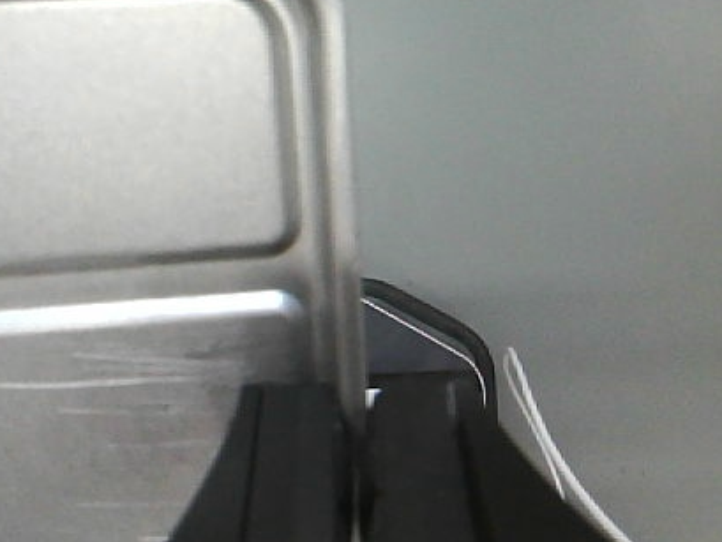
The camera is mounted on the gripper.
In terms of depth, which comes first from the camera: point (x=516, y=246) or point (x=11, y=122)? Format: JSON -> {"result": "point (x=11, y=122)"}
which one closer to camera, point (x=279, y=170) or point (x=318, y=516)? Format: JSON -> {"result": "point (x=318, y=516)"}
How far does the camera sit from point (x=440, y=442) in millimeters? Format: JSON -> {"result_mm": 106}
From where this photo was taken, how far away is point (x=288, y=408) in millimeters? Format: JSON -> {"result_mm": 112}
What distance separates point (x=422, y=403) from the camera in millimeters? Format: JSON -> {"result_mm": 112}
